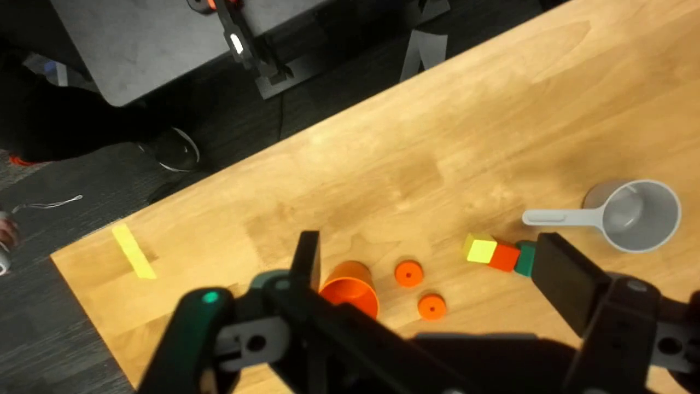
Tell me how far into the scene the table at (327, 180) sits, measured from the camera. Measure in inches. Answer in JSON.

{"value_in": 20.6}

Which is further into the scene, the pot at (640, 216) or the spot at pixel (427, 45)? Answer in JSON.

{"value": "spot at pixel (427, 45)"}

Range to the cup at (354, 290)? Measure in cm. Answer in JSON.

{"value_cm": 54.4}

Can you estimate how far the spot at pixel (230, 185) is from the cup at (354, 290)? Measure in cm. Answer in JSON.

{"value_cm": 21.7}

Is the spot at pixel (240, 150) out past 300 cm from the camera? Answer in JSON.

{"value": false}

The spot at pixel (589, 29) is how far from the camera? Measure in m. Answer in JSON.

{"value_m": 0.469}

